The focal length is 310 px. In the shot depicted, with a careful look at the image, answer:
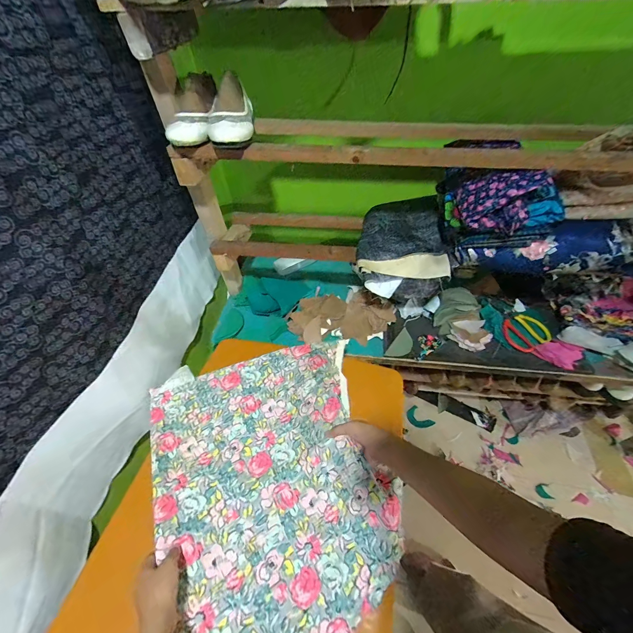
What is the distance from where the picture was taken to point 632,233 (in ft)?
1.985

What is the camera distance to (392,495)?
507 millimetres

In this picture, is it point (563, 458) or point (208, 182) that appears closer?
point (208, 182)

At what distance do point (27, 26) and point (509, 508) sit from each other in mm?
855

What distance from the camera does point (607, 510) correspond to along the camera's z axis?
1080 mm

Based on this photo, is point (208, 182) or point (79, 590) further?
point (208, 182)

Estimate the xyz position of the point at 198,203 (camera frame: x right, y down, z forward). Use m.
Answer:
(-0.297, -0.283, 0.770)

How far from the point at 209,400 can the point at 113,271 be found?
323 millimetres

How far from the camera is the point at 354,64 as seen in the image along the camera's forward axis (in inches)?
28.59

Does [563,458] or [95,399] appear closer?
[95,399]

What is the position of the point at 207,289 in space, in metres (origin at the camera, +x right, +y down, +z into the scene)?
(-0.345, -0.085, 0.973)

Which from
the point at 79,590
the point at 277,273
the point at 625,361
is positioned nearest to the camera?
the point at 79,590

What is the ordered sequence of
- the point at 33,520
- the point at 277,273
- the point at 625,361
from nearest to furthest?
the point at 33,520 → the point at 625,361 → the point at 277,273

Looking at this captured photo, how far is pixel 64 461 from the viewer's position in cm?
53.7

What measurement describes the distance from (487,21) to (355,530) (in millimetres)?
1069

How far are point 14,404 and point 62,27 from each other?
0.559m

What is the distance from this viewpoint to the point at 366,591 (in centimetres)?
45.7

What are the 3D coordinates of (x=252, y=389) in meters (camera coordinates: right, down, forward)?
(-0.145, 0.164, 0.692)

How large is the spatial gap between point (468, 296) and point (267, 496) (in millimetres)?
738

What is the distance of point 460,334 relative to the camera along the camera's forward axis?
2.773 ft

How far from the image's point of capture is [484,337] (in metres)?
0.830

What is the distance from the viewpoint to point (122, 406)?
62.9 cm

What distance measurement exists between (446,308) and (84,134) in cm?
89.5
